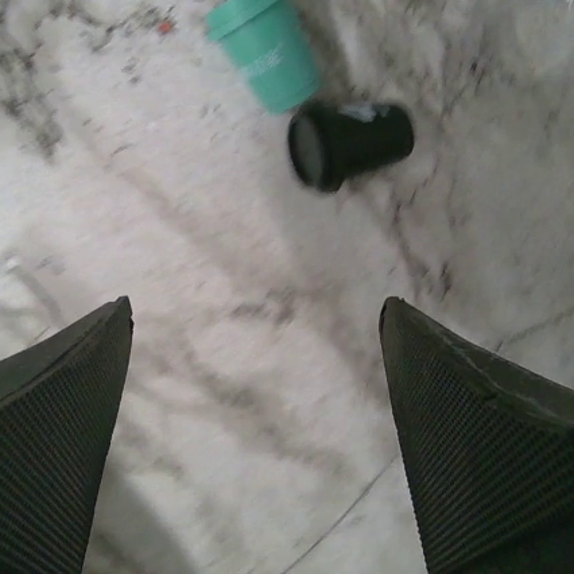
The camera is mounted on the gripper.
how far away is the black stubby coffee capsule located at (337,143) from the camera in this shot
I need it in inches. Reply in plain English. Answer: The depth of the black stubby coffee capsule located at (337,143) is 7.6 inches.
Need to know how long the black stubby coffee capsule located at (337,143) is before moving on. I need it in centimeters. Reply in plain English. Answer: The estimated length of the black stubby coffee capsule located at (337,143) is 4.9 centimeters.
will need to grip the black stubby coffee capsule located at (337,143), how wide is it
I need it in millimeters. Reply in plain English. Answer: The real-world width of the black stubby coffee capsule located at (337,143) is close to 27 millimeters.
